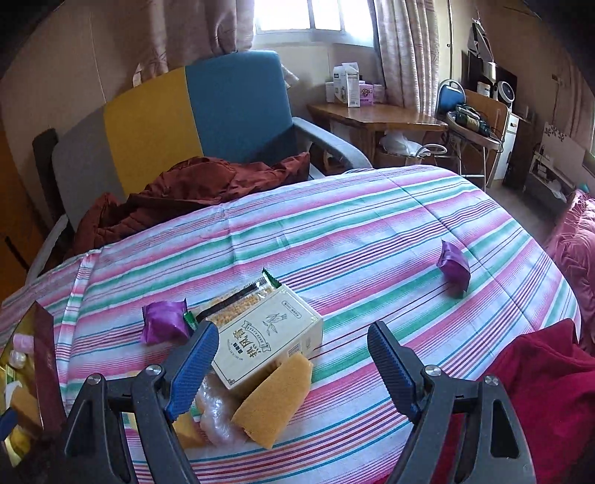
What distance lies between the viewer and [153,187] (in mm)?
459

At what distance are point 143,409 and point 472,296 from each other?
32.5 cm

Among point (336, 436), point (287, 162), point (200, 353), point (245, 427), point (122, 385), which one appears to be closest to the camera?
point (122, 385)

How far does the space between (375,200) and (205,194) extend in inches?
13.97

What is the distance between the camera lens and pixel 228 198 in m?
0.420

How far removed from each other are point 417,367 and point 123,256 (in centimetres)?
44.5

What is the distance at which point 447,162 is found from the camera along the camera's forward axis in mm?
1241

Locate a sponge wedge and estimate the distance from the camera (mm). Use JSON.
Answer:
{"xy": [275, 402], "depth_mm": 130}

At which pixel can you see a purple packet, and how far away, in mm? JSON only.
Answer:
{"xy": [454, 269], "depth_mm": 228}

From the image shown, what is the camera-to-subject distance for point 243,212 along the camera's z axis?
377 millimetres

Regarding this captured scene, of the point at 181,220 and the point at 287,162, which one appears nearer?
the point at 181,220

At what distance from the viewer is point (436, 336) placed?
0.198 m

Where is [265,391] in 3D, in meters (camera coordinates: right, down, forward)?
(-0.018, 0.088, 0.135)

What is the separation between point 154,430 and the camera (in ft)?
0.139

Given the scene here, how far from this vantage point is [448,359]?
17.7 centimetres

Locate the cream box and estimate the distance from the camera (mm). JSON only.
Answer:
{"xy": [266, 337], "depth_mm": 173}

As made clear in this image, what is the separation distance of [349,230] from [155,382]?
30.5cm

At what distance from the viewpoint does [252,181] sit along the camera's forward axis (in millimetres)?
485

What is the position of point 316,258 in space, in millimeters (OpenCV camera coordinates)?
(31, -2, 293)

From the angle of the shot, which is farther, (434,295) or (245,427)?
(434,295)
